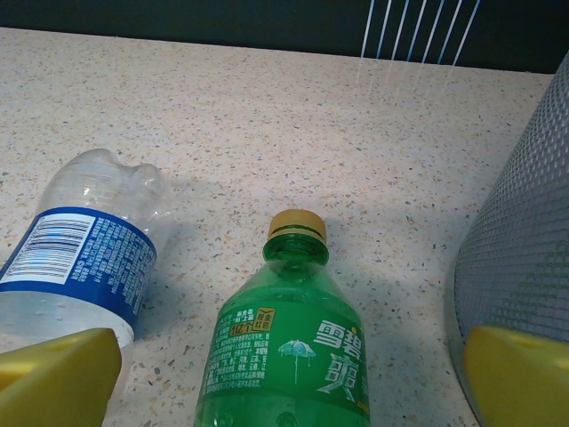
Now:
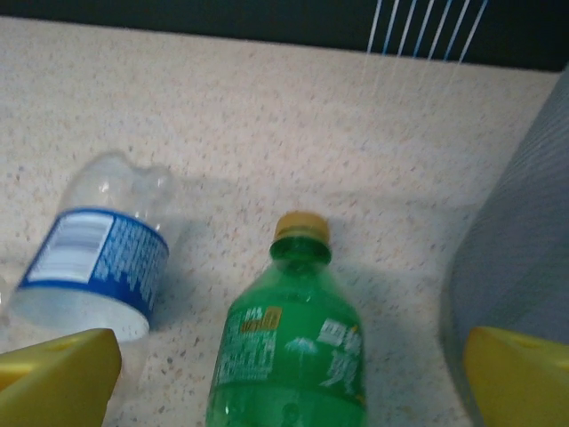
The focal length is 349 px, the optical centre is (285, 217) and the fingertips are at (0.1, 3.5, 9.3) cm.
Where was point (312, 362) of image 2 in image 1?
[309, 366]
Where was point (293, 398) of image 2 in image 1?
[288, 406]
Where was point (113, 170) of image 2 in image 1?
[98, 169]
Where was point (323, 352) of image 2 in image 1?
[320, 355]
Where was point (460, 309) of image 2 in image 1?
[464, 310]
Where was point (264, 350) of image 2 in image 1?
[256, 353]
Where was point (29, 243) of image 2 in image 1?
[9, 248]
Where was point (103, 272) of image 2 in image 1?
[82, 273]
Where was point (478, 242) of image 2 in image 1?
[482, 238]
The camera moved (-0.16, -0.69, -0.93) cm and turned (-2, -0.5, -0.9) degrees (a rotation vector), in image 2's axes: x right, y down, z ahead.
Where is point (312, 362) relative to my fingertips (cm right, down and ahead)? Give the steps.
Match in image 1: (309, 366)
Lens distortion: small
Without the rotation = (309, 366) rotated by (2, 0.5, 0.9) degrees = (309, 352)
Parallax in y = 352 - 362 = -10 px
Pixels from centre = 352 - 217 = 135 px
Depth = (focal length * move down - pixels from centre * move ahead) / parallax = (349 * (-0.69) - 135 * (-0.93)) / (-10) = (-240.81 - (-125.55)) / (-10) = -115.26 / (-10) = 11.5 cm
Right of the camera = (x - centre x) * depth / focal length = (312 - 285) * 11.5 / 349 = 0.9 cm
Down from the camera = (y - centre y) * depth / focal length = (362 - 217) * 11.5 / 349 = 4.8 cm
From the fingertips = (right, down, depth) - fingertips = (0.9, 4.8, 11.5) - (0.1, 3.5, 9.3) = (0.8, 1.3, 2.2) cm
Between the fingers? no
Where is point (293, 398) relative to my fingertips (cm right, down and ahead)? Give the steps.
Match in image 1: (288, 406)
Lens distortion: small
Without the rotation = (288, 406) rotated by (2, 0.5, 0.9) degrees = (288, 391)
Parallax in y = 391 - 398 = -7 px, too small to triangulate
Depth by eye ≈ 11.1 cm
Right of the camera = (x - centre x) * depth / focal length = (293 - 285) * 11.1 / 349 = 0.3 cm
Down from the camera = (y - centre y) * depth / focal length = (398 - 217) * 11.1 / 349 = 5.8 cm
From the fingertips = (right, down, depth) - fingertips = (0.3, 5.8, 11.1) - (0.1, 3.5, 9.3) = (0.2, 2.3, 1.8) cm
Between the fingers? no
